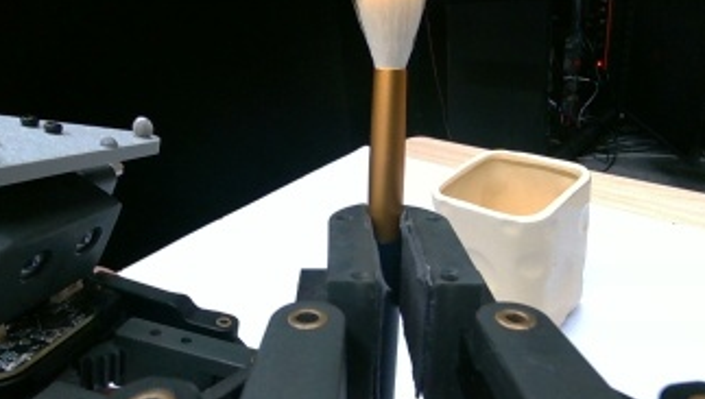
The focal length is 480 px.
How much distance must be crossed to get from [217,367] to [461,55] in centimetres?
170.2

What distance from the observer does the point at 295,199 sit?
23.25 inches

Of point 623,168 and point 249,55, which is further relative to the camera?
point 623,168

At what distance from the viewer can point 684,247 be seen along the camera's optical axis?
38.8 cm

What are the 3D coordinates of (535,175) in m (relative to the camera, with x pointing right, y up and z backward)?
(0.129, 0.017, -0.336)

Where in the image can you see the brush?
(385, 118)

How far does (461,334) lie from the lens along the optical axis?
0.075 metres

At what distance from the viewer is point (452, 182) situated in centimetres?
33.0

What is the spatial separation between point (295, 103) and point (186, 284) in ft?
3.610

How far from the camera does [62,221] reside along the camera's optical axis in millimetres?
127

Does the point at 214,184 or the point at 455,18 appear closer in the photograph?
the point at 214,184

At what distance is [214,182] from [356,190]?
82.8 centimetres

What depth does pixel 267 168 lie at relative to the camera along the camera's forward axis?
1448 millimetres

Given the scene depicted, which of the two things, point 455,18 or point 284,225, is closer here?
point 284,225

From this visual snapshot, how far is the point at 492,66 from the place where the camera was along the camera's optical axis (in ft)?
5.426

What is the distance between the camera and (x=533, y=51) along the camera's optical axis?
155.5cm

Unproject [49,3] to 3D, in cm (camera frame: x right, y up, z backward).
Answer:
(-60.9, 39.5, -94.8)

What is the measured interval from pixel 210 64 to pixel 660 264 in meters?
1.146
